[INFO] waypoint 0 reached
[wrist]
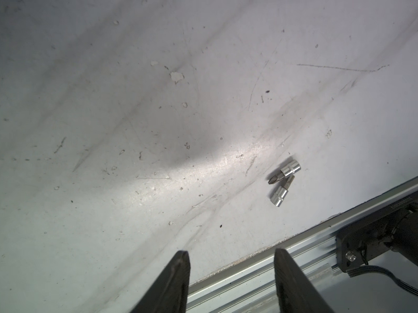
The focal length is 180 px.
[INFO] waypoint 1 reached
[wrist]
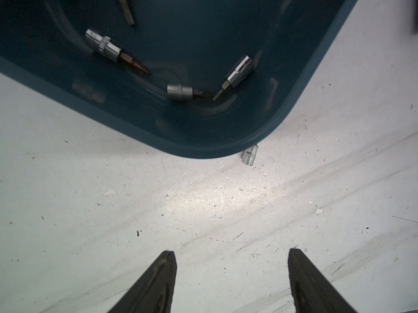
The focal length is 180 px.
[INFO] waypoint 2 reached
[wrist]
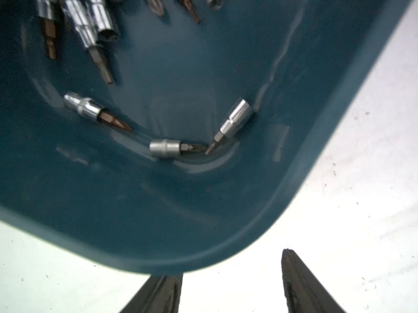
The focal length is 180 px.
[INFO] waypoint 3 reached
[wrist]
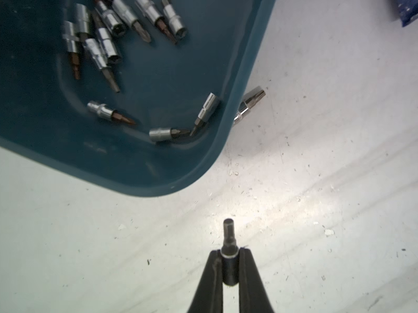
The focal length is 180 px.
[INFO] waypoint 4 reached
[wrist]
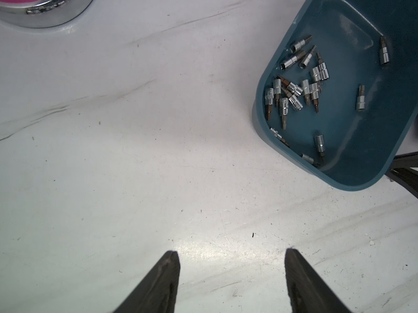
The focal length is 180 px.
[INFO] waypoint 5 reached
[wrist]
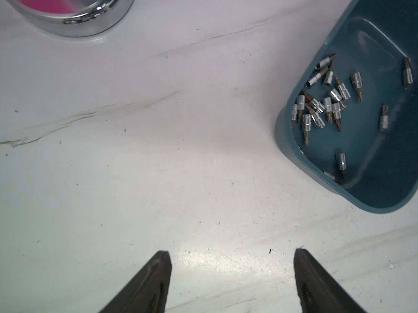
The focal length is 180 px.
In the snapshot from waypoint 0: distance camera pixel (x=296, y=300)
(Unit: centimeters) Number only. 6.1
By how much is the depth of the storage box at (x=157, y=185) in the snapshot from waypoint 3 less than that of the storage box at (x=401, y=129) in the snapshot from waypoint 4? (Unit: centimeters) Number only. 7.3
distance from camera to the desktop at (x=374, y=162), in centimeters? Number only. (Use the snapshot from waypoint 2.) 9.8
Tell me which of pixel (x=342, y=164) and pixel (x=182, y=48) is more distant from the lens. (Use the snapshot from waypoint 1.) pixel (x=342, y=164)
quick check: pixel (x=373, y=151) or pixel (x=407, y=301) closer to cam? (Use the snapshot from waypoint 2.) pixel (x=373, y=151)
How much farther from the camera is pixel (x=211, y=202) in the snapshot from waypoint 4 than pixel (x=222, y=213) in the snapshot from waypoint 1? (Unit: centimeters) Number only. 5.8
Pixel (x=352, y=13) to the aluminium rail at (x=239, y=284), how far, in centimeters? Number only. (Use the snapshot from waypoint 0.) 27.3
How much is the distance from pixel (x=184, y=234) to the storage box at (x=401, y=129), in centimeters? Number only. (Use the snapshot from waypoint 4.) 27.3
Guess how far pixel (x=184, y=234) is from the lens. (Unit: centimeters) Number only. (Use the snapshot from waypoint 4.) 22.7
